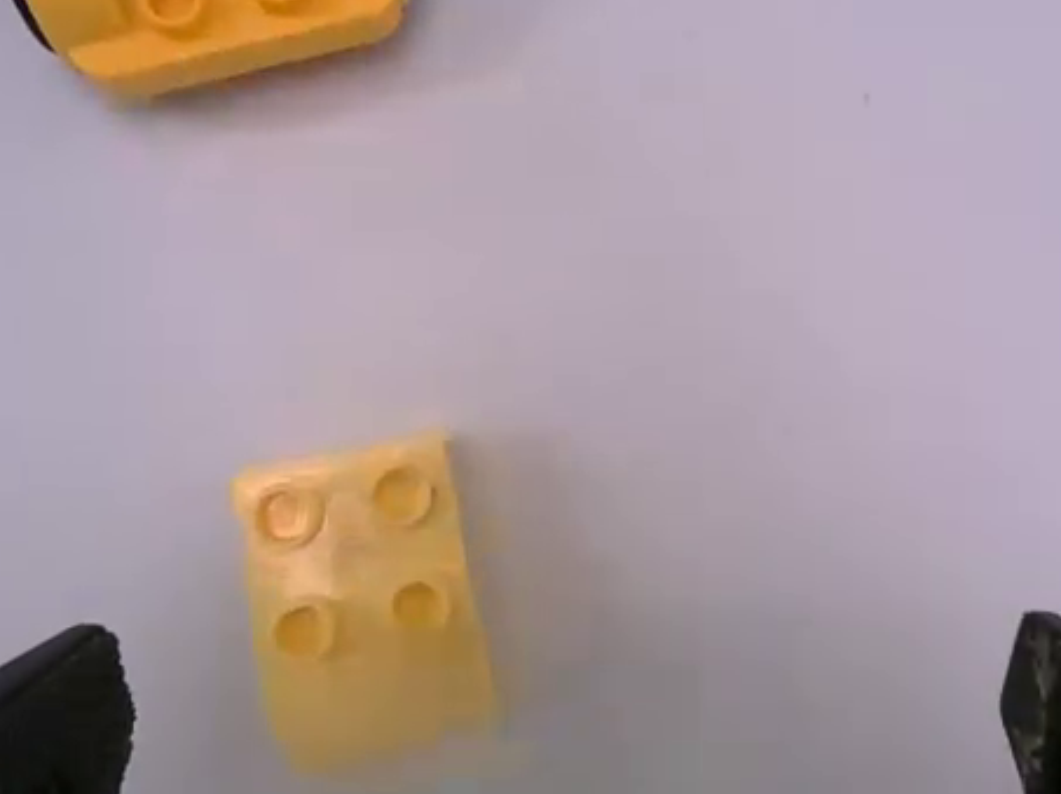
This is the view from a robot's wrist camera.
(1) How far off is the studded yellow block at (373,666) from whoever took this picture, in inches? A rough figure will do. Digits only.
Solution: 5
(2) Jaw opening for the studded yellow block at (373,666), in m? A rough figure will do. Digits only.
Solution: 0.03
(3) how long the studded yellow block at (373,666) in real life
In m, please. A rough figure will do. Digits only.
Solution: 0.04
